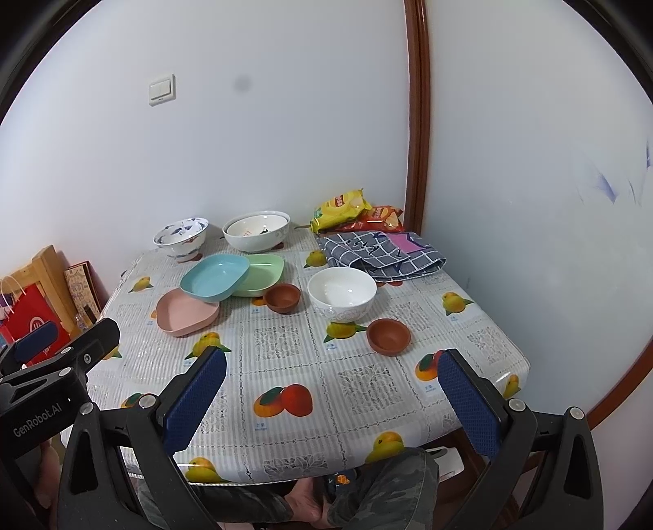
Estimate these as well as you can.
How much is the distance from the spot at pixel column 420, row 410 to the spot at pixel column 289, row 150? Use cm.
72.4 cm
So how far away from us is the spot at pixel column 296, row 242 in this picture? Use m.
0.705 m
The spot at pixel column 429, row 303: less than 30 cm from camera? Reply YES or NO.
NO
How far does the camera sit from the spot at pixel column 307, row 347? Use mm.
397 mm
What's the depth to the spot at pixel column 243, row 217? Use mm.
726 mm
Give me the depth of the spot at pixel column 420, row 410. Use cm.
29.8 cm
